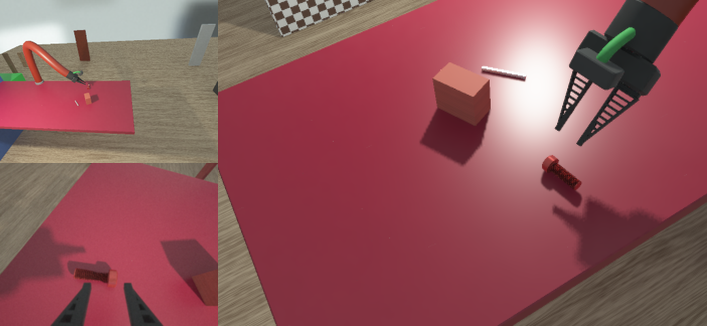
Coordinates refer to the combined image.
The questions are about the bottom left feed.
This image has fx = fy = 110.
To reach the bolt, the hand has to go left.
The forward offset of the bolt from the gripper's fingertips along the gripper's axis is 45 millimetres.
